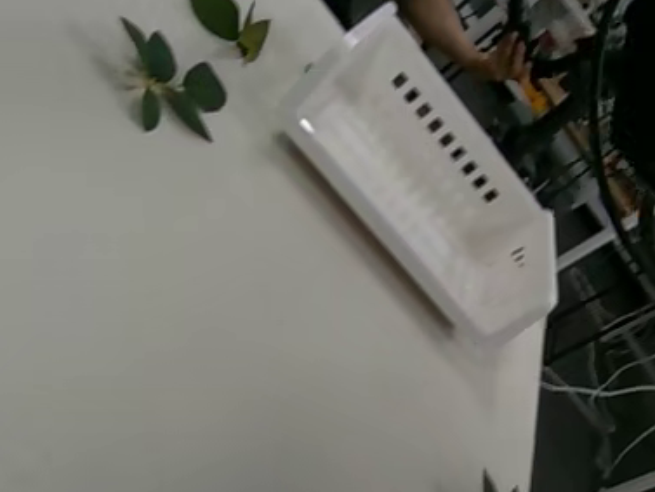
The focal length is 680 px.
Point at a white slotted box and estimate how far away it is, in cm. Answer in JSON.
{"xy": [376, 117], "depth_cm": 90.6}
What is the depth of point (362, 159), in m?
0.833
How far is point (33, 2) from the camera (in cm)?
52.0
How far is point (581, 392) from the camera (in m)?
3.355
